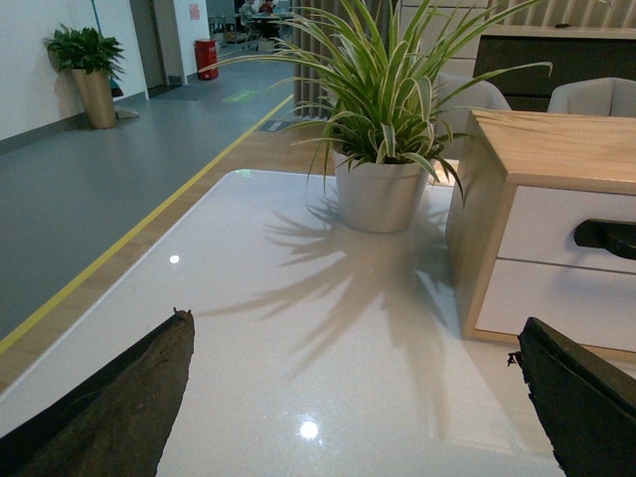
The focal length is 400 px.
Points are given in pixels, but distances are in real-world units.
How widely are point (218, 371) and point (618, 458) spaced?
40.2cm

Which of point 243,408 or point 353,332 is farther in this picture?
point 353,332

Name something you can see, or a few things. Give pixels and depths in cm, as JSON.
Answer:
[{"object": "drawer", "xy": [556, 224], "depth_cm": 37.0}]

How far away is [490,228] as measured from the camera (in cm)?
39.5

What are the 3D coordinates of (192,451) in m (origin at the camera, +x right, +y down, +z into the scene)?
(-0.111, 0.184, 0.349)

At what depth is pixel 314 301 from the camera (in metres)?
0.530

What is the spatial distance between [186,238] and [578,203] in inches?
21.53

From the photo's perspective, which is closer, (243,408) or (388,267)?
(243,408)

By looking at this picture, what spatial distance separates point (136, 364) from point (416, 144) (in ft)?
1.848

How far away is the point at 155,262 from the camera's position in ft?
1.965

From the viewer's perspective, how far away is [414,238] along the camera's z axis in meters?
0.672

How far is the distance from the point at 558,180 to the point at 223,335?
387mm

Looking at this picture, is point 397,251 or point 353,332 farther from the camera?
point 397,251

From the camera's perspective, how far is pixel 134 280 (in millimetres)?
560

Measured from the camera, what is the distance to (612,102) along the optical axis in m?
1.182

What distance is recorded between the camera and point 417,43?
1.895 ft

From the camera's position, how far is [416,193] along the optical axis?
0.641 metres

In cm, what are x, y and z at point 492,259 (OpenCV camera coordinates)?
(17.8, 1.6, 40.3)
